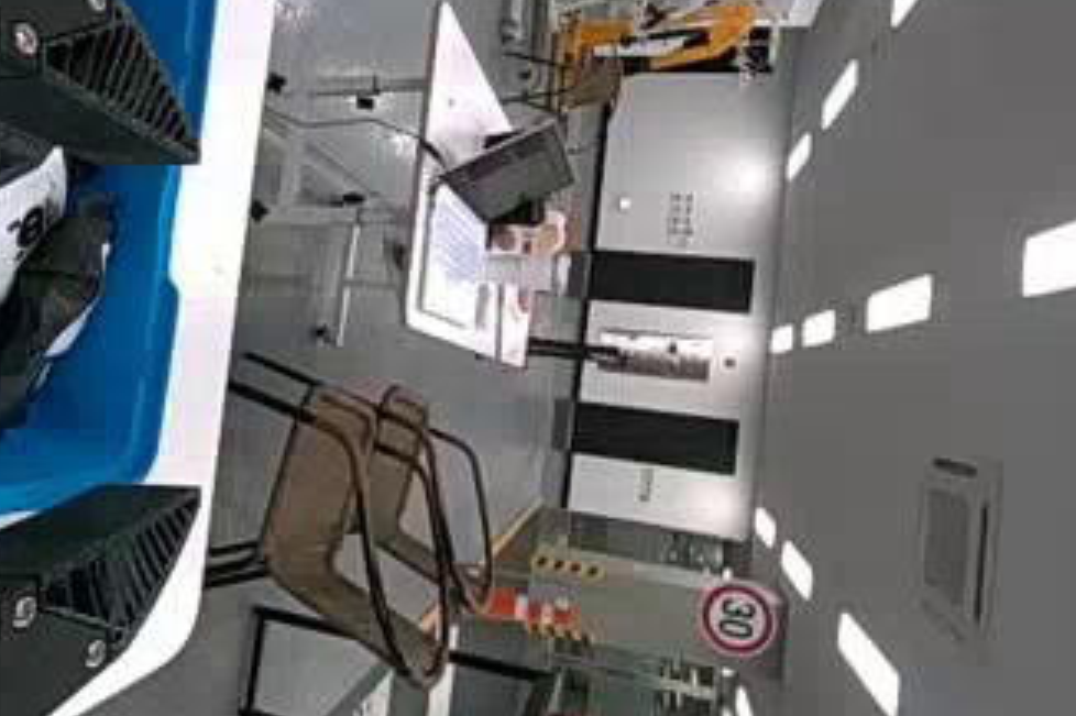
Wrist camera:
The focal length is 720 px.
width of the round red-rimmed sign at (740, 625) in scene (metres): 0.5
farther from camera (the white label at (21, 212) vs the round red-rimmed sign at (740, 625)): round red-rimmed sign
